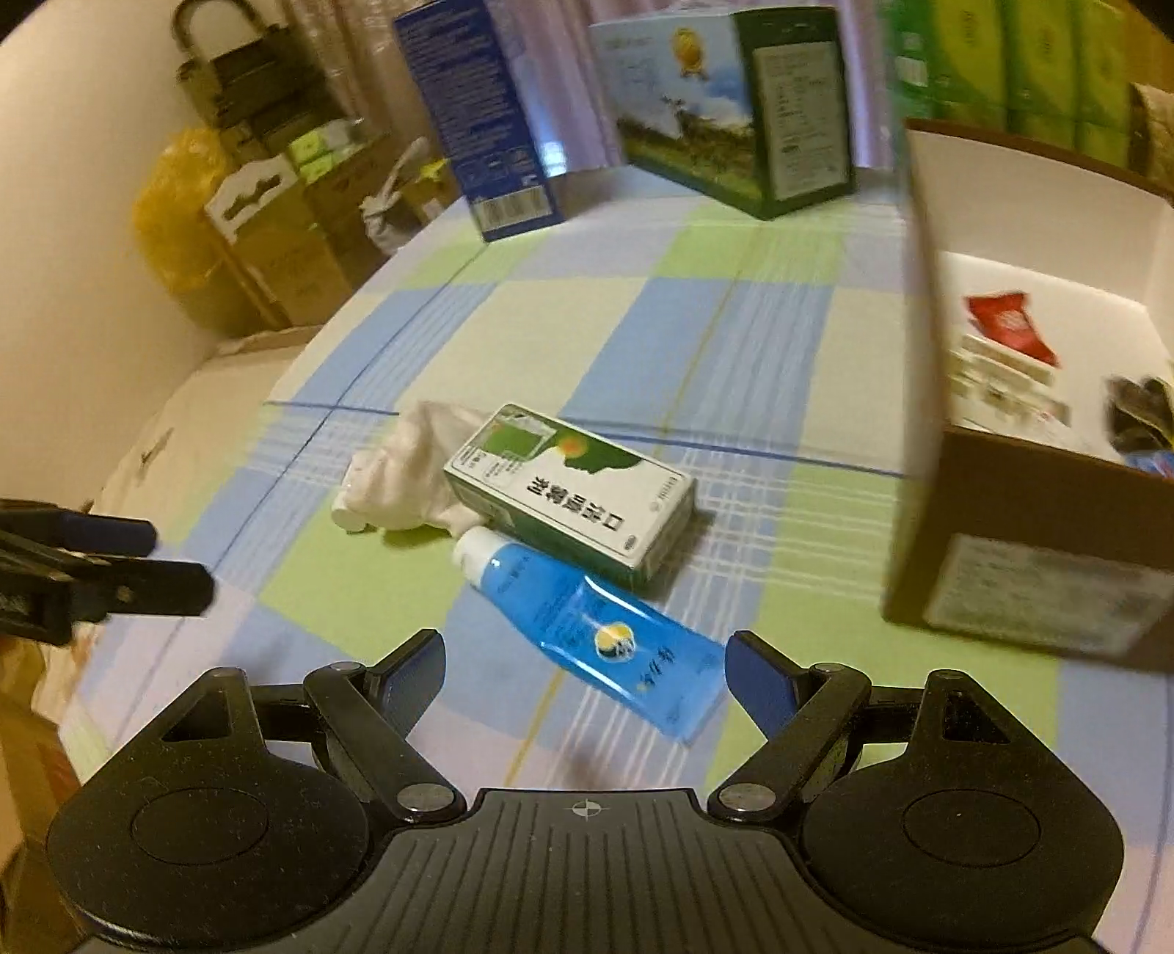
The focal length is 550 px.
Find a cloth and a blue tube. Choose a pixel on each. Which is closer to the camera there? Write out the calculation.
Cloth: at (393, 485), depth: about 28.1 cm
Blue tube: at (658, 667), depth: about 22.2 cm
Depths: 22.2 < 28.1
Answer: blue tube
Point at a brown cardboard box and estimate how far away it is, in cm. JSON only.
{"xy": [1017, 541], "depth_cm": 13.5}
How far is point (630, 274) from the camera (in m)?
0.426
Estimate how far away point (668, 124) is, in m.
0.465
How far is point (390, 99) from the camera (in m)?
1.349
